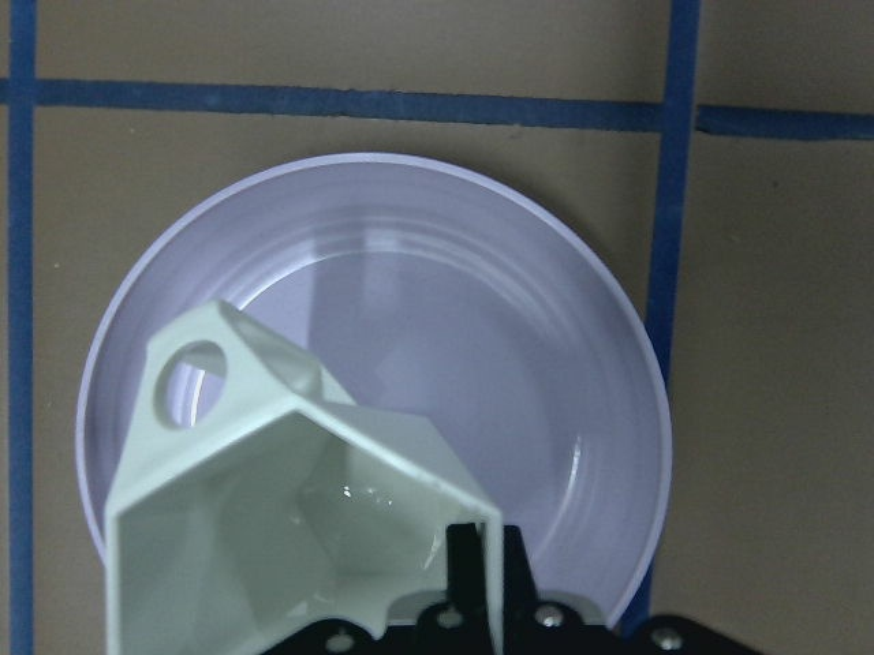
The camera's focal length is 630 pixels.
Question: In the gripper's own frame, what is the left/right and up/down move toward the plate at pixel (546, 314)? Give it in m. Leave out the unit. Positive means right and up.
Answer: +0.024, +0.057

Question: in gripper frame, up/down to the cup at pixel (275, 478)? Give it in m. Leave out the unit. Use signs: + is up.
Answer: +0.007

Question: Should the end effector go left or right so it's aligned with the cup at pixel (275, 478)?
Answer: left

